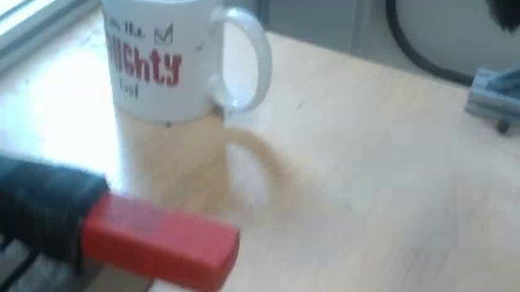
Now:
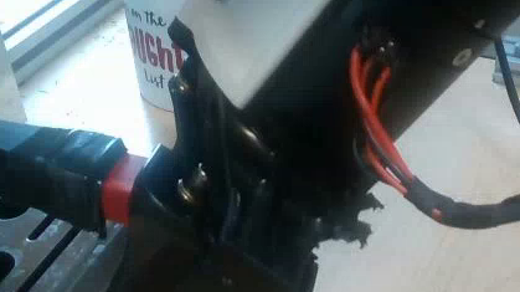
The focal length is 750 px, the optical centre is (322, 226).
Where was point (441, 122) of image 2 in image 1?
[412, 149]
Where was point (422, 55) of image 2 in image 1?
moved
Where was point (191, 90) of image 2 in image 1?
moved
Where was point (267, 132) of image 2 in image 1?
moved
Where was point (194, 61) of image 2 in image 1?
moved
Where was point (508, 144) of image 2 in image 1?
[476, 176]
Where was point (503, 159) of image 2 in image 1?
[471, 191]
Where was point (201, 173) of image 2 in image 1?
moved
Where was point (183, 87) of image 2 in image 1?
moved
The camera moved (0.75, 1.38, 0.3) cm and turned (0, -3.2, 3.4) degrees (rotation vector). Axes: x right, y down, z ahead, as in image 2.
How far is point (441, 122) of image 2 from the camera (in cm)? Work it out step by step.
Match in image 1: (412, 149)
Lens distortion: small
Corrected for the turn = (412, 149) rotated by (0, 3.2, -3.4) degrees = (450, 142)
Parallax in y = 142 - 122 = 20 px
Pixels from centre = 142 - 226 = -84 px
Depth = (focal length · move down - pixels from centre · move ahead) / parallax = (750 · 1.38 - (-84) · 0.3) / 20 = (1035 - (-25.2)) / 20 = 1060.2 / 20 = 53.0 cm
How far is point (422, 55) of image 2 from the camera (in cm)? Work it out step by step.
Match in image 1: it moved, so can't triangulate
Depth by eye ≈ 19.6 cm
